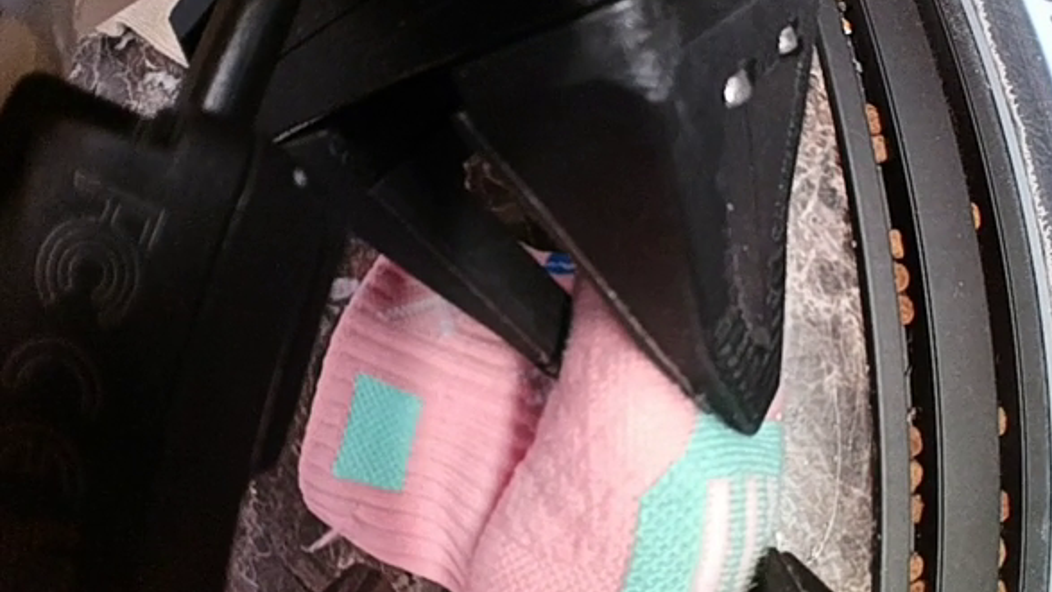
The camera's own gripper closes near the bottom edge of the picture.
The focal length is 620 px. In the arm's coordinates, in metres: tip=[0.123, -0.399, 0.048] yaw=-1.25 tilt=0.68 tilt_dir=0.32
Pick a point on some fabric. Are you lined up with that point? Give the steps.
Fabric: at (595, 515)
Going straight down, the gripper lands at: (571, 587)
Gap right in the picture: about 0.003 m
Gap up in the picture: about 0.013 m
Picture right, in the arm's axes = (cos(yaw), sin(yaw)) = (cos(-1.25), sin(-1.25)) = (0.315, -0.949)
Picture up, in the arm's axes = (-sin(yaw), cos(yaw)) = (0.949, 0.315)
Move = gap right * picture right + gap up * picture up = 0.003 * (0.315, -0.949) + 0.013 * (0.949, 0.315) = (0.013, 0.001) m
Target = tip + move = (0.123, -0.399) + (0.013, 0.001) = (0.136, -0.398) m
Length of the move = sqrt(0.013^2 + 0.001^2) = 0.013 m
Lined up (within 0.02 m)? 0.013 < 0.02, so yes
